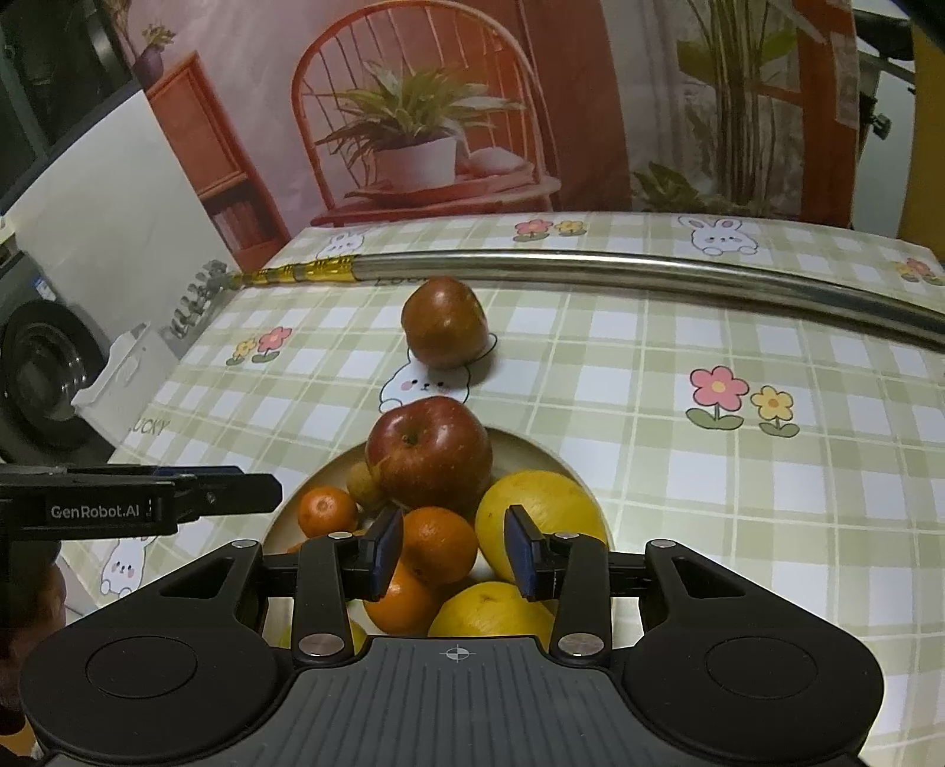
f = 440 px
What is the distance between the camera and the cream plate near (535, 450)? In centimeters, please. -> 23 cm, roughly.
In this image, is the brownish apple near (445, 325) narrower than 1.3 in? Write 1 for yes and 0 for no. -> 0
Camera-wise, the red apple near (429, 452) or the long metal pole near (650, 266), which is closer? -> The red apple, by the look of it.
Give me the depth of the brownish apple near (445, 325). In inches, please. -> The depth is 12 in.
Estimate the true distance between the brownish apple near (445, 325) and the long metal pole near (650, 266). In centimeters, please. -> That's roughly 17 cm.
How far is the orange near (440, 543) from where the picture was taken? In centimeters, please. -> Roughly 18 cm.
